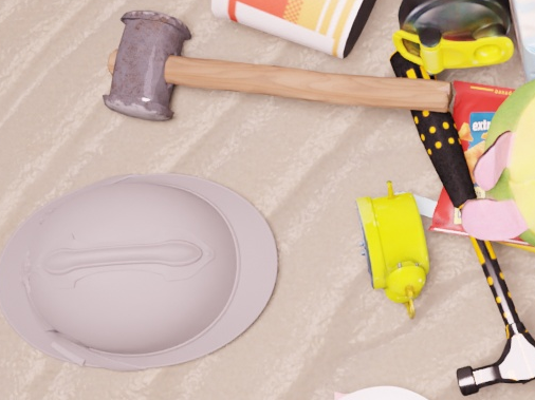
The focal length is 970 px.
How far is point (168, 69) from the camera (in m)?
0.843
